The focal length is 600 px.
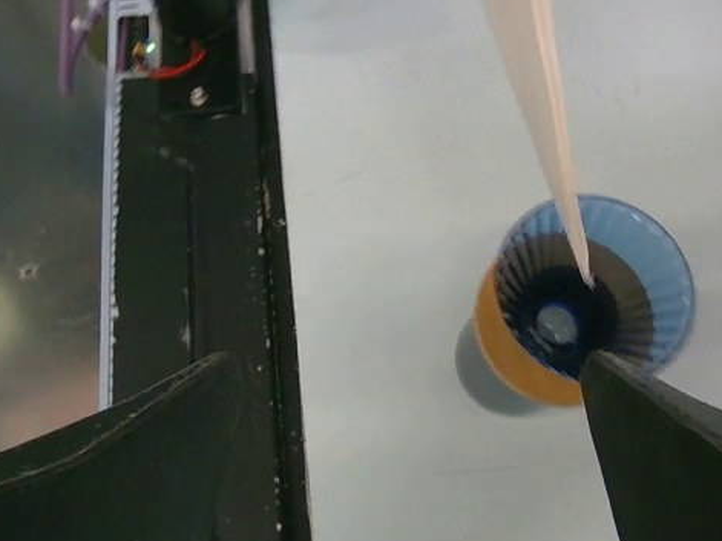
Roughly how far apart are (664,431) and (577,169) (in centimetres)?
45.9

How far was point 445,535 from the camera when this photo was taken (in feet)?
1.370

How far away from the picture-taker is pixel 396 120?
540 millimetres

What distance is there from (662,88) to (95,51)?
1.725 feet

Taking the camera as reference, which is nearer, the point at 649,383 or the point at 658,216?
the point at 649,383

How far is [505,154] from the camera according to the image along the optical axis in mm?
525

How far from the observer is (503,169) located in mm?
519

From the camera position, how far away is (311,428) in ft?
1.476

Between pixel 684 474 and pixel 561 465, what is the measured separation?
0.374 metres

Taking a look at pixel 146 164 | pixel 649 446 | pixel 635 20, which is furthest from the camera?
pixel 635 20

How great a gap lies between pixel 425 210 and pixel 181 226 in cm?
20.1

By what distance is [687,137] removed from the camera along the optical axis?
20.65 inches

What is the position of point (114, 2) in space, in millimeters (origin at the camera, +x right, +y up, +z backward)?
(-232, 253, -596)

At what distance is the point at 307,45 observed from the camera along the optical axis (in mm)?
574

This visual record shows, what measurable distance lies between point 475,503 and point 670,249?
240mm

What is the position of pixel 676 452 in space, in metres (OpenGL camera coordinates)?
(0.050, -0.029, -0.090)

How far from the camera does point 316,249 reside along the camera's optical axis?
501mm

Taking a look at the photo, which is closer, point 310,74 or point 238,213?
point 238,213

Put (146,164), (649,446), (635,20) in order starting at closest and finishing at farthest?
(649,446) → (146,164) → (635,20)

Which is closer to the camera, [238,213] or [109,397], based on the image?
[109,397]

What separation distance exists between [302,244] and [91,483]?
422mm

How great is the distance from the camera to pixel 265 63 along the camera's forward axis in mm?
569

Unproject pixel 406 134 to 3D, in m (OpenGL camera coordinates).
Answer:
(0.042, 0.120, -0.535)
